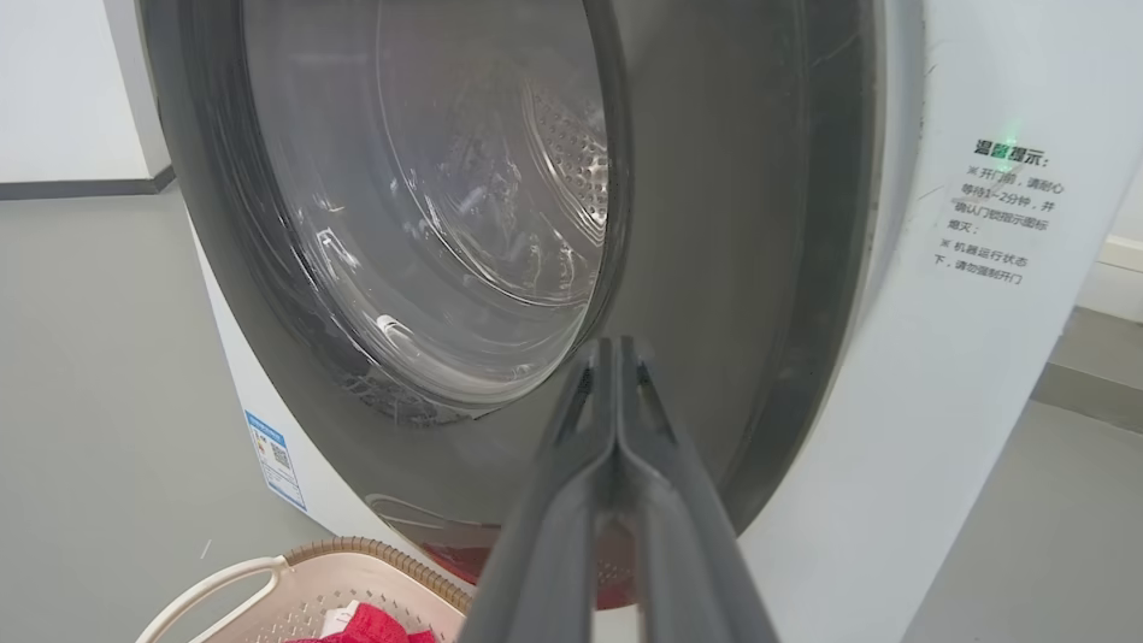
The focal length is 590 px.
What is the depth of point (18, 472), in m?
0.669
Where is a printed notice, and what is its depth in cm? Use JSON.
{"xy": [1001, 210], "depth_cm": 19.5}
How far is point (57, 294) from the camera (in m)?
1.031
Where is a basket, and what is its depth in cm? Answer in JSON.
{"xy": [327, 574], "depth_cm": 45.8}
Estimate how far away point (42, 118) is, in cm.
124.1
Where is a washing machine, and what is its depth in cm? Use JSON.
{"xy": [797, 69], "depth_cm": 13.3}
